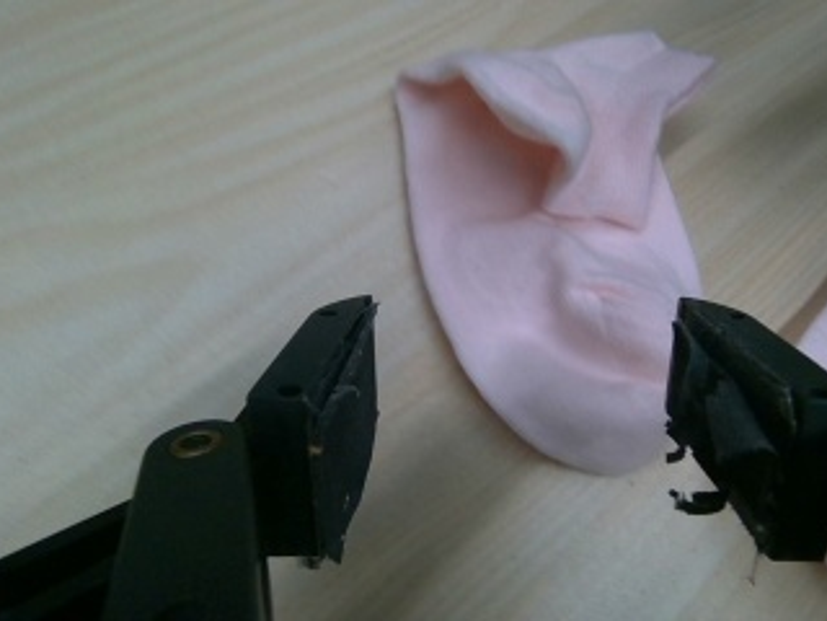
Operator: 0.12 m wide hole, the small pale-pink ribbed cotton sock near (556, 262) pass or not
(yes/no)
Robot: Yes
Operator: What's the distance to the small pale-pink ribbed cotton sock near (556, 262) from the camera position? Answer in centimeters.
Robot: 14.6 cm
